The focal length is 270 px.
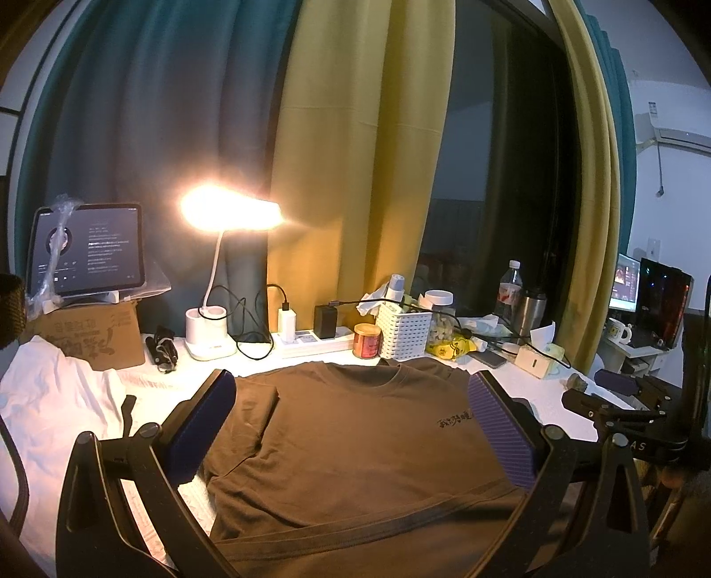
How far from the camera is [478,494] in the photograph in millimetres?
238

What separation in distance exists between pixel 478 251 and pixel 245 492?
1.186m

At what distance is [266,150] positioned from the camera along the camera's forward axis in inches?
17.53

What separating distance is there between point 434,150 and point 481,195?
72.4cm

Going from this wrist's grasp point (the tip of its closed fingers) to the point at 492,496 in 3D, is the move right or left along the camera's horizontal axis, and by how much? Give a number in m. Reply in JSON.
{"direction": "right", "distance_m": 0.168}

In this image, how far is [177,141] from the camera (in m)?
0.355

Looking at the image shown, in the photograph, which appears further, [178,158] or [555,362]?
[555,362]

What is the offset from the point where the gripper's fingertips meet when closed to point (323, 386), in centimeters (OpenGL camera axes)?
(-5.2, -12.5, -31.8)

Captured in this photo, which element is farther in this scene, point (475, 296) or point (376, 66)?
point (475, 296)

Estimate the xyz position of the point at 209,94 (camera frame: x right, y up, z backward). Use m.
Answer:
(-0.249, 0.343, -0.326)

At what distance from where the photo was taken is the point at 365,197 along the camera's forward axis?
0.576 meters

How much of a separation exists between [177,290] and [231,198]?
0.261m

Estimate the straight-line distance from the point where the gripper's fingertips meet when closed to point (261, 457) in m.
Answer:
0.240

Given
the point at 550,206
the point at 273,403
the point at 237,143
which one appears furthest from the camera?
the point at 550,206

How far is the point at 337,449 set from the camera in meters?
0.316

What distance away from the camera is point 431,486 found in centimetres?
26.1

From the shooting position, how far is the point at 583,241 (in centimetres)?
64.4

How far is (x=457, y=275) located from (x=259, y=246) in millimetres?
725

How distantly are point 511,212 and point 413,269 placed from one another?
0.759 metres

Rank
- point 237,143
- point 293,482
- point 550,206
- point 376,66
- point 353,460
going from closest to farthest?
point 293,482 → point 353,460 → point 237,143 → point 376,66 → point 550,206

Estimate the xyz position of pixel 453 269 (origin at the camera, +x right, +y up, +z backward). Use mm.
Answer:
(365, 88, -959)

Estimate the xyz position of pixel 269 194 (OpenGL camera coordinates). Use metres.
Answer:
(-0.162, 0.189, -0.481)

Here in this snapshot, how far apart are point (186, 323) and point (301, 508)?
16.33 inches

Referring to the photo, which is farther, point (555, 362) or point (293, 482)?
point (555, 362)

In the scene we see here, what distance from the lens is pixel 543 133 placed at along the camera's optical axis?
82.8 cm

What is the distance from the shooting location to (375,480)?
0.888ft

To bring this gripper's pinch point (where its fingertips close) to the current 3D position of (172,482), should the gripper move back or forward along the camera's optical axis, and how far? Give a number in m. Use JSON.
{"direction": "back", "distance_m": 0.080}
